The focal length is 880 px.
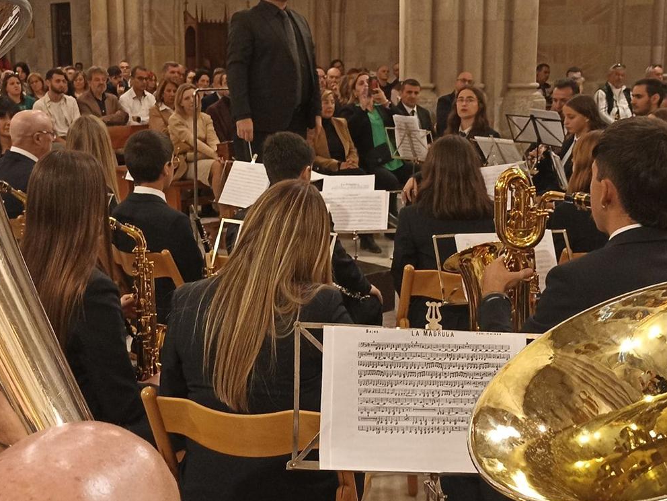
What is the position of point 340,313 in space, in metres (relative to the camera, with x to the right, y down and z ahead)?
(0.02, 0.17, 2.41)

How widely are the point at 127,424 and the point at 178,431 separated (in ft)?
2.20

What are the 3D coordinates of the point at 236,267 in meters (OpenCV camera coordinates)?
(-0.27, 0.05, 2.46)

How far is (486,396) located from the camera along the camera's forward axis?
1506 mm

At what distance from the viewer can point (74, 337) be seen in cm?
273

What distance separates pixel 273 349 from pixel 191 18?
15.8 metres

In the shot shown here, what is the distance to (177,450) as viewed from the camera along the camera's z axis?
2672 mm

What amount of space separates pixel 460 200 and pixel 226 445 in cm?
199

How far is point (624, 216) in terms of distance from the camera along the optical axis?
2395 millimetres

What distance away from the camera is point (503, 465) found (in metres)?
1.41

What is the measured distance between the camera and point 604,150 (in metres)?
2.42

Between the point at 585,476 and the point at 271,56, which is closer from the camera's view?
the point at 585,476

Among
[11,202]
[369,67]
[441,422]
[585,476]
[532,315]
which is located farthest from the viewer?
[369,67]

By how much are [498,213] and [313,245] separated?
2.98 feet

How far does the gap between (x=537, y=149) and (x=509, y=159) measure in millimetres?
273

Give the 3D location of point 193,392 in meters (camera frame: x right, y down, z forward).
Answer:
(-0.41, 0.41, 2.55)

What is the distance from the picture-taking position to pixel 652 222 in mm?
2364

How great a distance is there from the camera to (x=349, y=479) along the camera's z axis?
7.13ft

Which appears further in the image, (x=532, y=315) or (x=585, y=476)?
(x=532, y=315)

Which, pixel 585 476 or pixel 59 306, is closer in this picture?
pixel 585 476

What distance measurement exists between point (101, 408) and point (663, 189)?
1.79 metres

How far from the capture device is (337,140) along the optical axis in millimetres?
7578

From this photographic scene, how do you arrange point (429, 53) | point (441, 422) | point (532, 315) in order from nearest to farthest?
point (441, 422)
point (532, 315)
point (429, 53)
